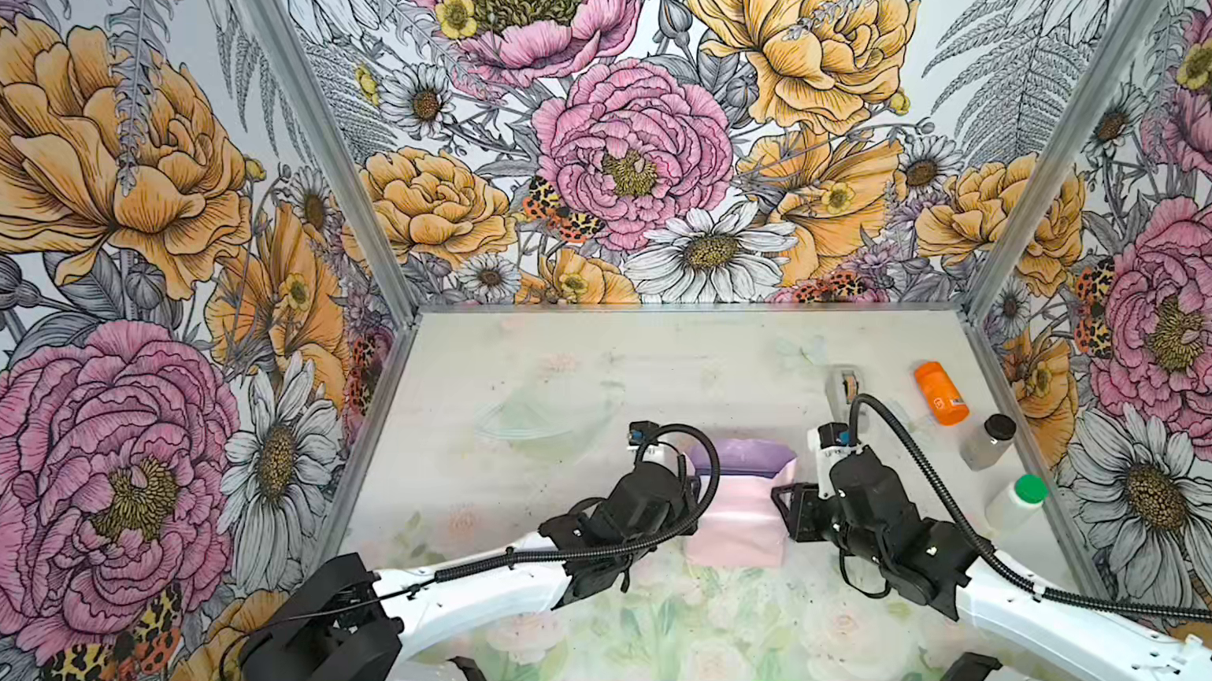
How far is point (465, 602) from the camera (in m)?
0.494
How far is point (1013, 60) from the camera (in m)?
0.916
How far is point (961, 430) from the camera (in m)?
1.041
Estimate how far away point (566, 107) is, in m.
0.964
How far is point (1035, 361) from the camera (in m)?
1.105
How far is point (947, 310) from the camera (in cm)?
128.0
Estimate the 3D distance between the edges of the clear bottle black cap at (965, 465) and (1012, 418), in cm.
10.8
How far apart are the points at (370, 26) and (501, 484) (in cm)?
71.8
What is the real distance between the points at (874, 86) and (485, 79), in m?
0.611
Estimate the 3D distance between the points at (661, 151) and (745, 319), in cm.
39.6
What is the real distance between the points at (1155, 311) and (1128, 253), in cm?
10.6
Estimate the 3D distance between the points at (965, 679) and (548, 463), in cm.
66.0
